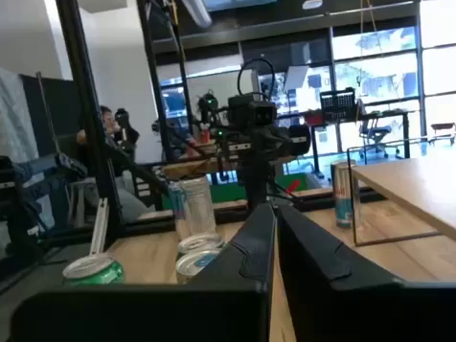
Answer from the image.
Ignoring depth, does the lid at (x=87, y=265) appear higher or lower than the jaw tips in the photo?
Lower.
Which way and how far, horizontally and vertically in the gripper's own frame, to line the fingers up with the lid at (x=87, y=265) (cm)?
19.4 cm left, 16.7 cm down.
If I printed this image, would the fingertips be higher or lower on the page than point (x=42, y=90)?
Lower.
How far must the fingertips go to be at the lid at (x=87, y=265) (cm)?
~31.9 cm.
